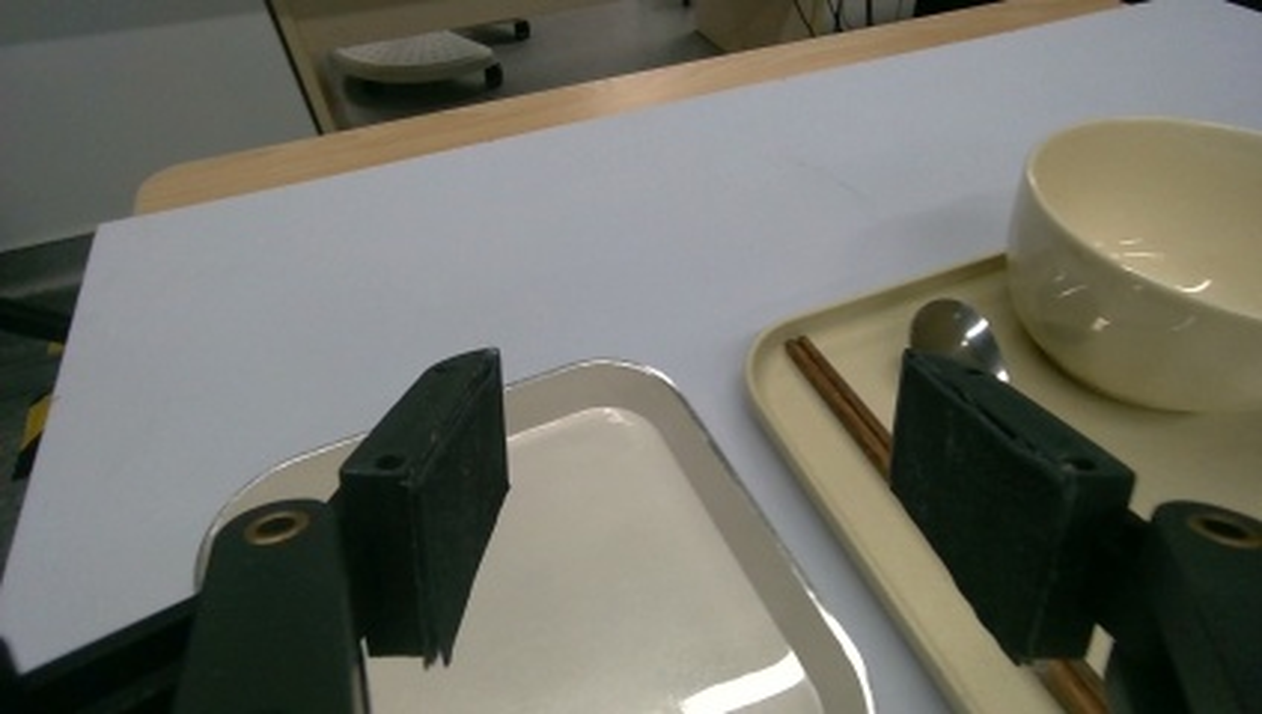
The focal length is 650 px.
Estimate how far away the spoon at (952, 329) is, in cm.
23.4
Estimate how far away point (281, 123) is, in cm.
123.2
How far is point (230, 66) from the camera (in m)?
1.139
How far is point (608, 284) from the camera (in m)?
0.289
